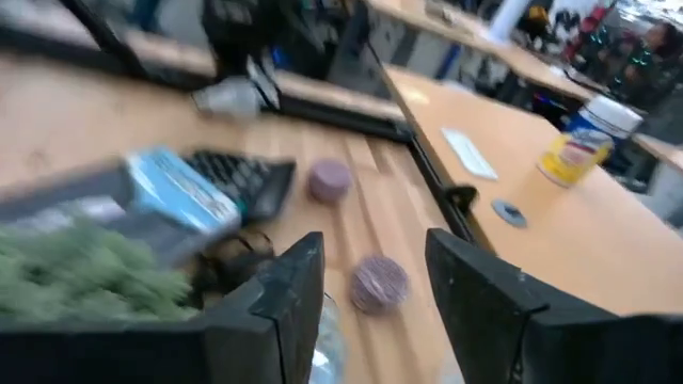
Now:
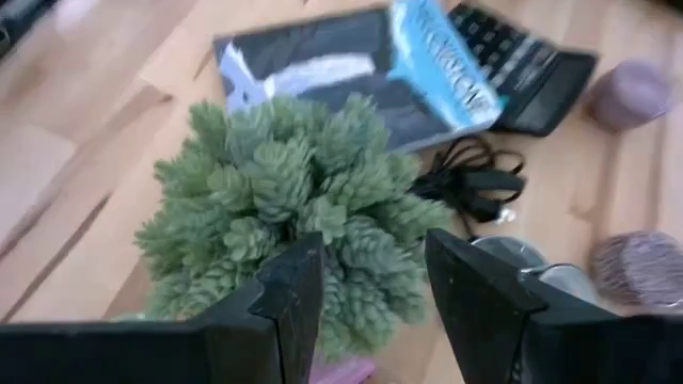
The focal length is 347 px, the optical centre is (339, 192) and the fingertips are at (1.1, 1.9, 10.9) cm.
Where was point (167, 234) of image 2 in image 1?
out of view
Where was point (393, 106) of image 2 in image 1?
[148, 230]
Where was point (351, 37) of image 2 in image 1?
[91, 190]
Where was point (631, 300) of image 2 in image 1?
[378, 303]
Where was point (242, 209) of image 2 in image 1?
out of view
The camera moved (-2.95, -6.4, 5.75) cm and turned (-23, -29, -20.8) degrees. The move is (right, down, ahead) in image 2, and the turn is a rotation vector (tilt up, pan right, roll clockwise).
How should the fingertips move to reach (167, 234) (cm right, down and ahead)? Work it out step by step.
Same point in image 1: out of view, so can't triangulate
Estimated depth ≈ 15.8 cm
Right of the camera = (x − centre x) × depth / focal length = (167 − 339) × 15.8 / 347 = -7.8 cm
Down from the camera = (y − centre y) × depth / focal length = (234 − 192) × 15.8 / 347 = 1.9 cm
Offset = (right, down, depth) − fingertips = (-7.8, 1.9, 15.8) − (1.1, 1.9, 10.9) = (-8.9, 0.0, 4.9) cm
Between the fingers? no
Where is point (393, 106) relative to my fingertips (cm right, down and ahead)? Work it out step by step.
Same point in image 1: (148, 230)
Lens distortion: small
Without the rotation = (148, 230) rotated by (23, 29, 20.8) degrees = (357, 56)
Disparity in y = 56 − 106 = -50 px
Pixels from centre = 56 − 192 = -136 px
Depth = (focal length × move down − pixels from centre × move ahead) / disparity = (347 × (-6.4) − (-136) × 5.75) / (-50) = (-2220.8 − (-782)) / (-50) = -1438.8 / (-50) = 28.8 cm
Right of the camera = (x − centre x) × depth / focal length = (393 − 339) × 28.8 / 347 = 4.5 cm
Down from the camera = (y − centre y) × depth / focal length = (106 − 192) × 28.8 / 347 = -7.1 cm
Offset = (right, down, depth) − fingertips = (4.5, -7.1, 28.8) − (1.1, 1.9, 10.9) = (3.4, -9.0, 17.9) cm
Between the fingers? no
